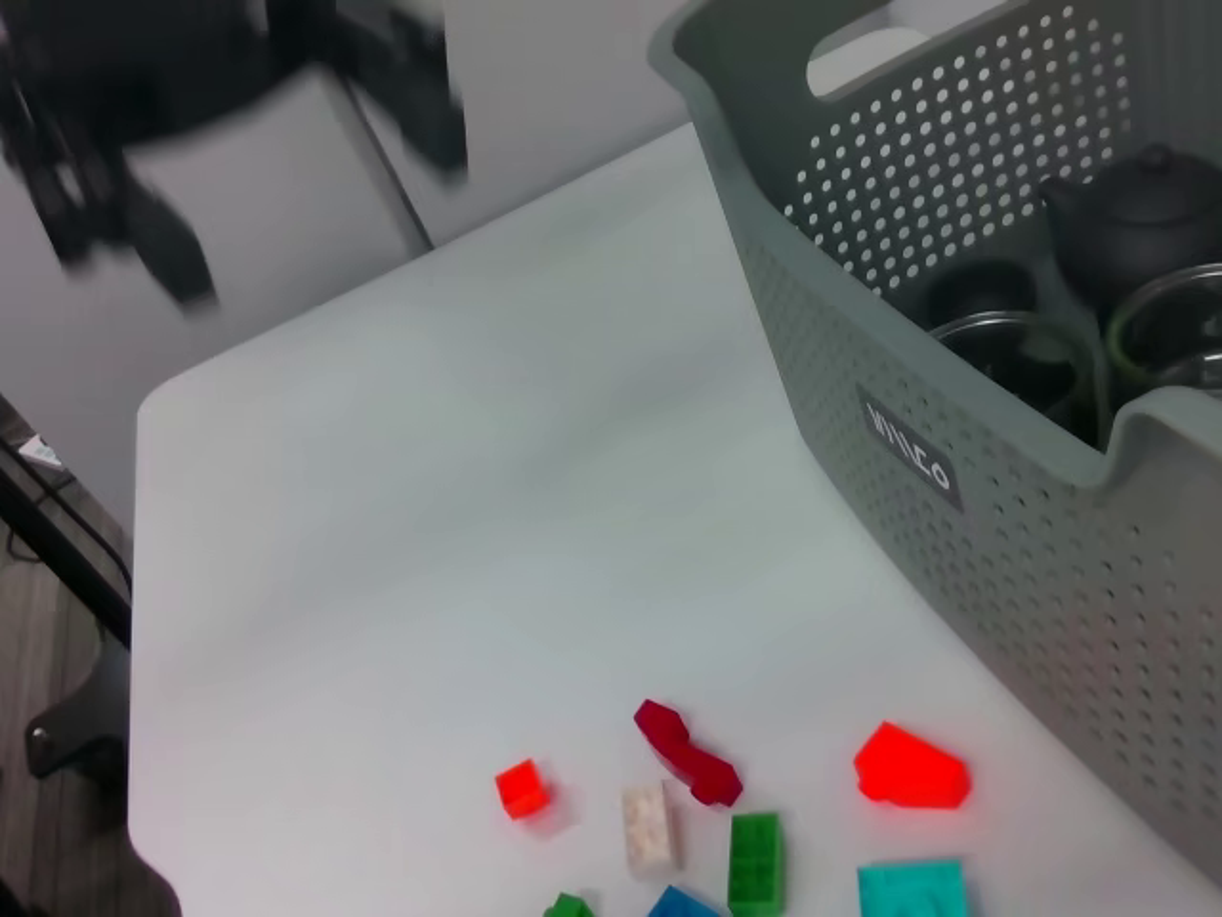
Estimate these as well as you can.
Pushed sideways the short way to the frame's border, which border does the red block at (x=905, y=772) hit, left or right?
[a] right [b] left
[a]
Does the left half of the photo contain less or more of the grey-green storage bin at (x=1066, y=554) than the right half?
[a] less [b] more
[a]
